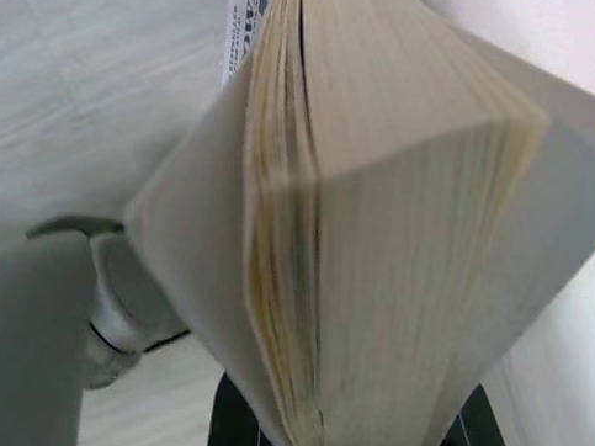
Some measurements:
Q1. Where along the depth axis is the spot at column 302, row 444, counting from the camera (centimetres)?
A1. 6 centimetres

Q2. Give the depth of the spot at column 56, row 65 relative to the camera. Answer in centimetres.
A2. 63 centimetres

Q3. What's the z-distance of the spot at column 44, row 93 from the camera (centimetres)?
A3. 64 centimetres

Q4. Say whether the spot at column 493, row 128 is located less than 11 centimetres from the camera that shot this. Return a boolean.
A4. true

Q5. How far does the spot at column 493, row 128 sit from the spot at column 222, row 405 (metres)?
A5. 0.05 metres

